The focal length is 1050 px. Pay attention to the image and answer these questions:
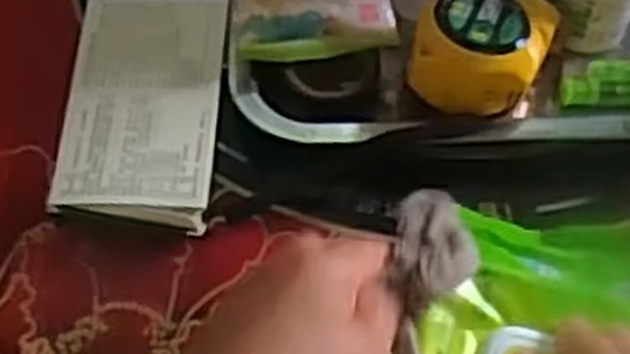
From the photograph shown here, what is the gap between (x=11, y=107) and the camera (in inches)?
25.52

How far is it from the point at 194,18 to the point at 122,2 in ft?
0.121

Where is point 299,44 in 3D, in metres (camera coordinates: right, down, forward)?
(-0.007, -0.062, 0.494)

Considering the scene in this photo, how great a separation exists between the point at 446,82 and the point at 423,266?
0.107 meters

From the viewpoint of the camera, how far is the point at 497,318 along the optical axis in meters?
0.419

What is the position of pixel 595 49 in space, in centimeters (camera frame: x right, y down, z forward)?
(13.8, -6.2, 51.6)

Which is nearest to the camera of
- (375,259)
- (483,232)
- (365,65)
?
(375,259)

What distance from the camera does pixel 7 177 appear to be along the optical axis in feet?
1.633

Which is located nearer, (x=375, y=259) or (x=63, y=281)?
(x=375, y=259)

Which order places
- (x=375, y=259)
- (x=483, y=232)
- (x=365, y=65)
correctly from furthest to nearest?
(x=365, y=65), (x=483, y=232), (x=375, y=259)

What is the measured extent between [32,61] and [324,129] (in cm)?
24.6

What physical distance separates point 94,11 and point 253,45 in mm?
86

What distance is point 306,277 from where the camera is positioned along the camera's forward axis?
0.357 metres

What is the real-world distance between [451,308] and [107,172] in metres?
0.167

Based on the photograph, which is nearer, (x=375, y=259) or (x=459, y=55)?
(x=375, y=259)

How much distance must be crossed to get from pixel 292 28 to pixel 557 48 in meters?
0.134

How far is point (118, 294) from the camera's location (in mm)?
464

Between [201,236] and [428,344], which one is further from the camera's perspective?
[201,236]

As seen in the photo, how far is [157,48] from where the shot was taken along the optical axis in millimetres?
505

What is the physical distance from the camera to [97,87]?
0.494 metres

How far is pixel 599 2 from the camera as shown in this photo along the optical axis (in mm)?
489

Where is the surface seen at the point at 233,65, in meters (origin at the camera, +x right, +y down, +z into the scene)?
(-0.038, -0.053, 0.496)

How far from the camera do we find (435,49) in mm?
470
